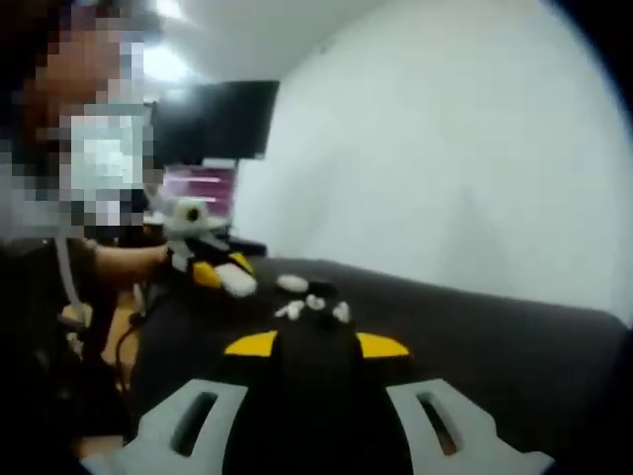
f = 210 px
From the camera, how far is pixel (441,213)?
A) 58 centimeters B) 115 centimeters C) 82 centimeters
A) 58 centimeters
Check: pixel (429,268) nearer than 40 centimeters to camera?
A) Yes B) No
B) No
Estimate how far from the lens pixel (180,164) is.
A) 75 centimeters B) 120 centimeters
A) 75 centimeters
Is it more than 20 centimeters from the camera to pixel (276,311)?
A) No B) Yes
B) Yes
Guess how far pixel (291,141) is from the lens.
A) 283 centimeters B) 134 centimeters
B) 134 centimeters
